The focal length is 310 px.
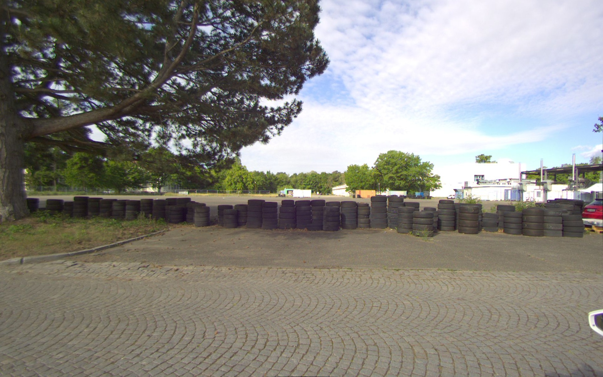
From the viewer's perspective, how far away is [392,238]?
9213mm

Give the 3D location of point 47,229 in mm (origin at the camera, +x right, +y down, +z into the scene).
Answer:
(-6774, 990, 8160)

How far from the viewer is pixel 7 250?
652 cm

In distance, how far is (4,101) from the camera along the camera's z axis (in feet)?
29.9

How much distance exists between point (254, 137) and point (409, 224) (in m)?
6.44

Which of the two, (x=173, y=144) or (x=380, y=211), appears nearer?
(x=173, y=144)

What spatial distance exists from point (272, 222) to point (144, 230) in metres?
4.73

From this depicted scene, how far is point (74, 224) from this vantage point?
8959mm

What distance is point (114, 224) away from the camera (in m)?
9.75

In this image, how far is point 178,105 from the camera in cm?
981

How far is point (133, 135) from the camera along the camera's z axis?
11618mm

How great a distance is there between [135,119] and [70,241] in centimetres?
888

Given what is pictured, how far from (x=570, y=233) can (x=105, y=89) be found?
15.4 meters

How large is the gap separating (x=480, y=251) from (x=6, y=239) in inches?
443

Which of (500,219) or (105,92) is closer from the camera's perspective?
(105,92)

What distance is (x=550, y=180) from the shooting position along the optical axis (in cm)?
6557

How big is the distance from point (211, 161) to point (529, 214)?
1384cm

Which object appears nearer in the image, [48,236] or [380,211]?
[48,236]

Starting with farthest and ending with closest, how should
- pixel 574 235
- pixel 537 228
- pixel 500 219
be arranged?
pixel 500 219 → pixel 537 228 → pixel 574 235

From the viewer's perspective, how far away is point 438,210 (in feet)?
41.4

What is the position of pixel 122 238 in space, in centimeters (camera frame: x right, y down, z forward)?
(-511, 129, 873)

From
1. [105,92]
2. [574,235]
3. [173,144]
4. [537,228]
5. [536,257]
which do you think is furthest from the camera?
[537,228]

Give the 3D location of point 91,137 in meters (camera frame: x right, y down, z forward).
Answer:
(-7.98, -1.92, 11.59)
